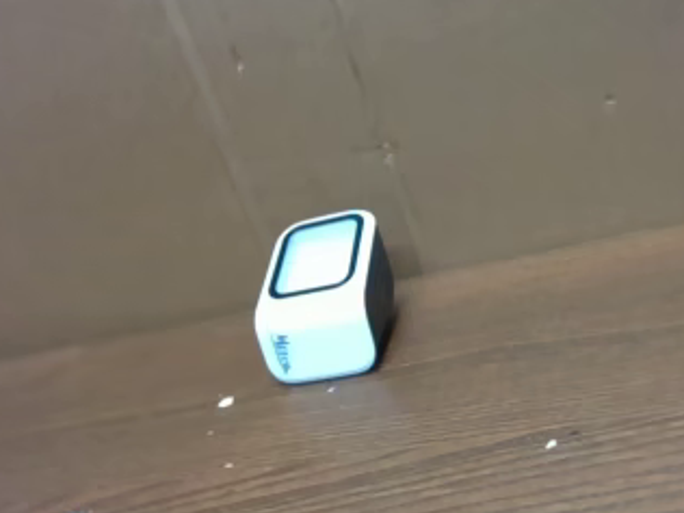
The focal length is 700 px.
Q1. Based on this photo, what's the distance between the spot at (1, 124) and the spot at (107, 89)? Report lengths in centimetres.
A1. 12.7 cm.

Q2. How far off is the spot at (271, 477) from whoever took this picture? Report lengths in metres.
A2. 0.443 m.

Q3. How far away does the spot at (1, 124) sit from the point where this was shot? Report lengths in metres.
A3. 0.728 m.

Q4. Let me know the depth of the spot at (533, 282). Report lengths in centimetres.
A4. 55.8 cm.

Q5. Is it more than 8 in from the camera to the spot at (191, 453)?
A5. Yes.

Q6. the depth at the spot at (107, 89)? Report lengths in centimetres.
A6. 67.7 cm.

